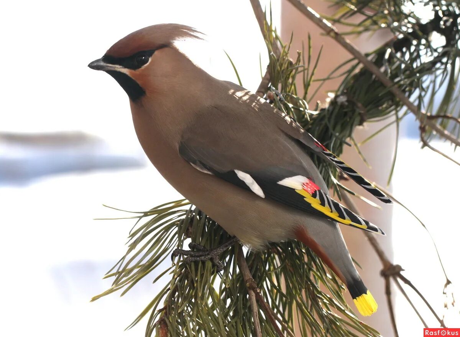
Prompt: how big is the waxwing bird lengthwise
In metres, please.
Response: 0.178 m or so.

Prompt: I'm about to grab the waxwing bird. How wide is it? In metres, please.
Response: About 0.060 m.

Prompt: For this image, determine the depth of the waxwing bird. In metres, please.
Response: Around 0.366 m.

